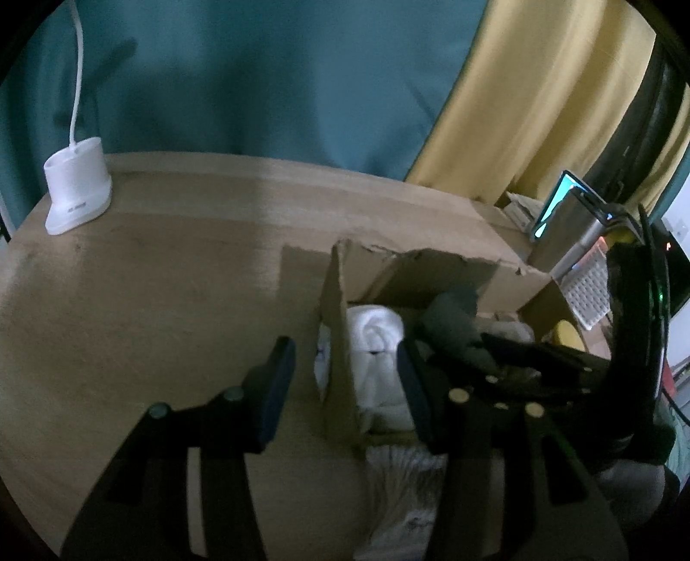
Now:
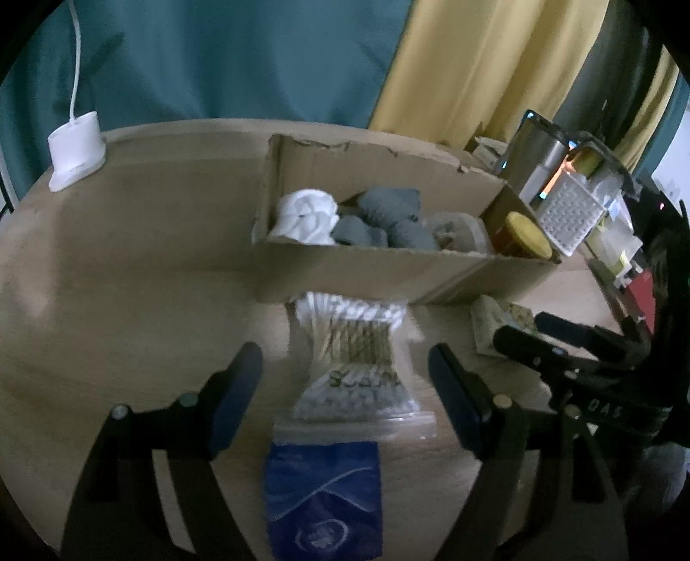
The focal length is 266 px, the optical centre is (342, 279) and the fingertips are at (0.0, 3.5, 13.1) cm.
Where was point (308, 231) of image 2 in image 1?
[385, 383]
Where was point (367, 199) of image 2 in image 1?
[434, 318]
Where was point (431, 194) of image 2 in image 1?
[487, 296]
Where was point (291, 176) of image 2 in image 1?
[352, 281]
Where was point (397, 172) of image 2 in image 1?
[461, 277]
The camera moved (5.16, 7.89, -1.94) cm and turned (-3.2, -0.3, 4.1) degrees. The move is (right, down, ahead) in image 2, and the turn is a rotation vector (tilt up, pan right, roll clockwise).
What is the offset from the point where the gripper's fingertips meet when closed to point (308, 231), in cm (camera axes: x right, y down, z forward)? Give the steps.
Same point in image 1: (385, 383)
Lens distortion: small
Corrected for the turn = (385, 383) rotated by (3.2, 0.3, -4.1) degrees = (392, 363)
Shift in y = 363 - 231 = 132 px
Pixels from centre = 363 - 279 = 84 px
Depth = (focal length * move down - pixels from centre * move ahead) / shift = (266 * 7.89 - 84 * (-1.94)) / 132 = (2098.74 - (-162.96)) / 132 = 2261.7 / 132 = 17.1 cm
Right of the camera = (x - centre x) * depth / focal length = (308 - 342) * 17.1 / 266 = -2.2 cm
Down from the camera = (y - centre y) * depth / focal length = (231 - 279) * 17.1 / 266 = -3.1 cm
Offset = (right, down, depth) - fingertips = (-2.2, -3.1, 17.1) - (0.0, 3.5, 13.1) = (-2.2, -6.6, 4.0) cm
Between the fingers? no
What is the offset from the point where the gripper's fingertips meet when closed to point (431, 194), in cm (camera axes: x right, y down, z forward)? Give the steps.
Same point in image 1: (487, 296)
Lens distortion: too large to triangulate
Estimated depth: about 25.2 cm
Right of the camera: about 9.1 cm
Down from the camera: about -8.7 cm
Offset = (right, down, depth) - fingertips = (9.1, -8.7, 25.2) - (0.0, 3.5, 13.1) = (9.1, -12.2, 12.1) cm
Between the fingers? no
